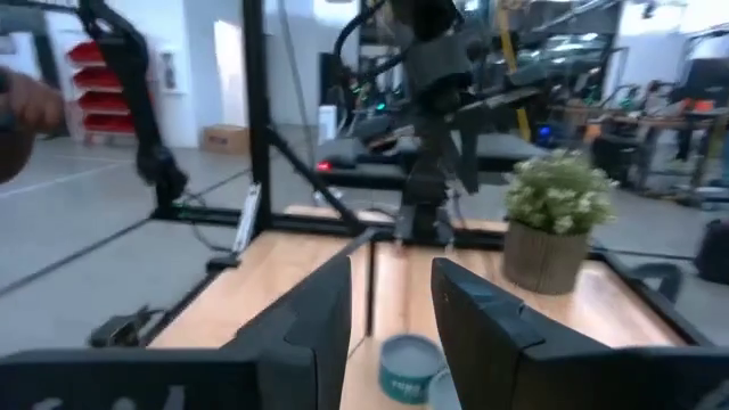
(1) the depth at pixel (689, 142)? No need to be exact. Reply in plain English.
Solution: Pixel (689, 142) lies at roughly 3.75 m from the camera.
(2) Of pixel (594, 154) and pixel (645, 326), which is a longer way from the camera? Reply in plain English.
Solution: Comparing pixel (645, 326) and pixel (594, 154), the more distant object is pixel (594, 154).
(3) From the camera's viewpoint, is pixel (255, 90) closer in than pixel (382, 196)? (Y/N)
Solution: Y
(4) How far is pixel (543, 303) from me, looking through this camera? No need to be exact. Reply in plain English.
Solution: From where the picture was taken, pixel (543, 303) is about 0.59 m away.
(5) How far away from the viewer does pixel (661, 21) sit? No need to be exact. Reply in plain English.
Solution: The camera depth at pixel (661, 21) is 4.03 m.
